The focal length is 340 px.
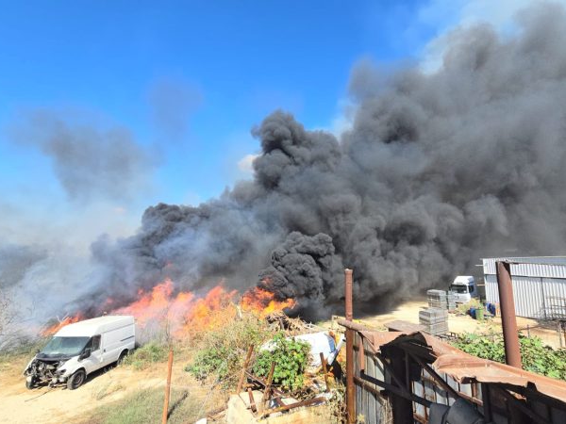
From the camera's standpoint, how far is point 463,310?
25622mm

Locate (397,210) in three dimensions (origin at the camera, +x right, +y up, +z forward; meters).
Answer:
(9.97, 0.12, 28.39)

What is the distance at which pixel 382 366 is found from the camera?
6.03 meters

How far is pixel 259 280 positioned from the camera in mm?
21985

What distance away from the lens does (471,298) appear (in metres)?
29.1

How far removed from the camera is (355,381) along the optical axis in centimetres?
703

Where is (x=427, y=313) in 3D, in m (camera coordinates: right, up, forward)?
(7.83, -5.47, 17.51)

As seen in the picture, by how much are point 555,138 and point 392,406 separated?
36301mm

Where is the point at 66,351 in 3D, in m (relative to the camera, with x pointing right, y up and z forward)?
(-8.32, -5.45, 14.17)

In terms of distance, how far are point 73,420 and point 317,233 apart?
1928 cm

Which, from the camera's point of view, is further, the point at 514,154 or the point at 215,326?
the point at 514,154

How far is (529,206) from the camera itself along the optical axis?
102 feet

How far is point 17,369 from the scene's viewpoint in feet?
52.7

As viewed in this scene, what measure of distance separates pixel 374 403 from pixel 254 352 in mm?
6953

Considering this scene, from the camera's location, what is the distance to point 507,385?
292cm

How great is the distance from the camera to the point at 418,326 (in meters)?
5.13

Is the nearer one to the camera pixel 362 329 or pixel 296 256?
pixel 362 329

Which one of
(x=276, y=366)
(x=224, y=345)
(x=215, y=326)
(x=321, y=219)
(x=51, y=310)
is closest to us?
(x=276, y=366)

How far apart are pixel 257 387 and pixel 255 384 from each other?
0.32 feet

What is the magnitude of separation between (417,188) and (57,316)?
29976 millimetres

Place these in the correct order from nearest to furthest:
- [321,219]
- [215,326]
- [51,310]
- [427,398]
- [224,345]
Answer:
[427,398], [224,345], [215,326], [51,310], [321,219]

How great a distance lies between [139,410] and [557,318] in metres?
23.3

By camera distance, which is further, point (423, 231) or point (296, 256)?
point (423, 231)
